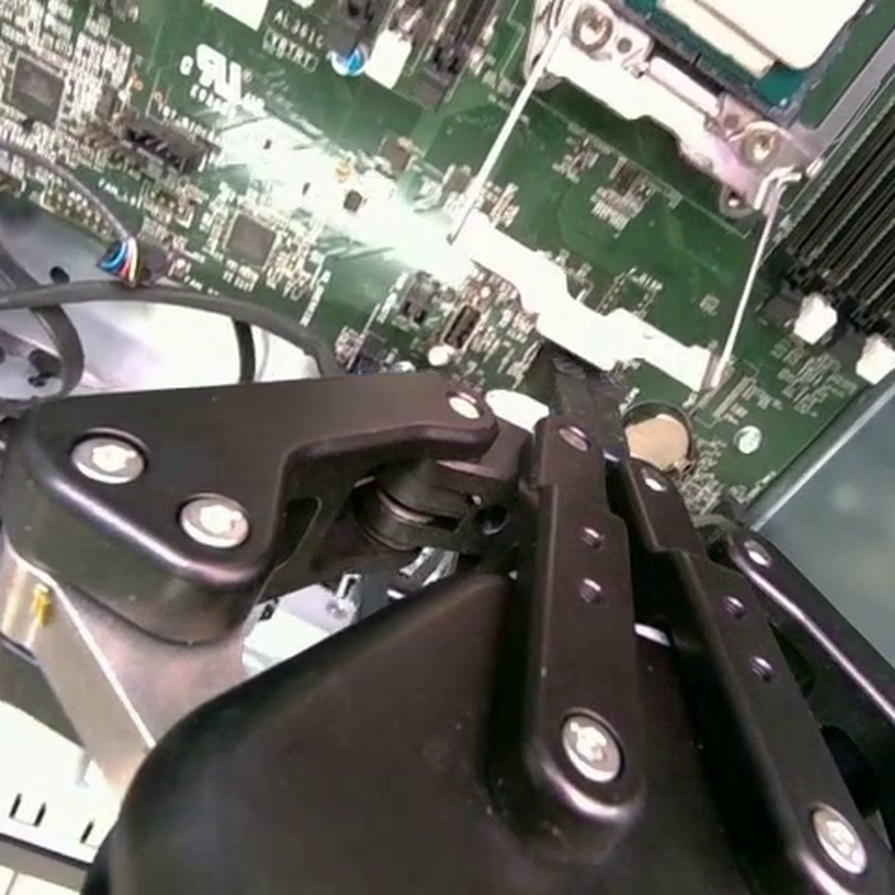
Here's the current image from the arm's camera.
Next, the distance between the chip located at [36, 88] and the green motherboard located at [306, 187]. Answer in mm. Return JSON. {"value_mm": 67}
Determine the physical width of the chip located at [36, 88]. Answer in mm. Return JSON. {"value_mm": 13}
